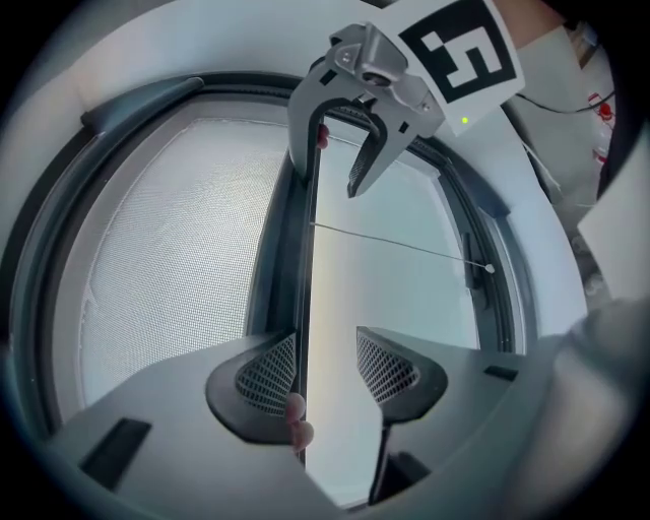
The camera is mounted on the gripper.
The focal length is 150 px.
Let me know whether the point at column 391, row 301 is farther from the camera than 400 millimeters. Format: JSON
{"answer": false}
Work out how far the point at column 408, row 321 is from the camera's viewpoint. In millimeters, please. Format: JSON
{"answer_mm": 214}
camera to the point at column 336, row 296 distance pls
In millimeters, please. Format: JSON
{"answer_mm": 196}
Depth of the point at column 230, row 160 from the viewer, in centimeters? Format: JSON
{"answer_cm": 22.8}
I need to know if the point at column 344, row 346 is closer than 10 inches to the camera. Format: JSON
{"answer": true}
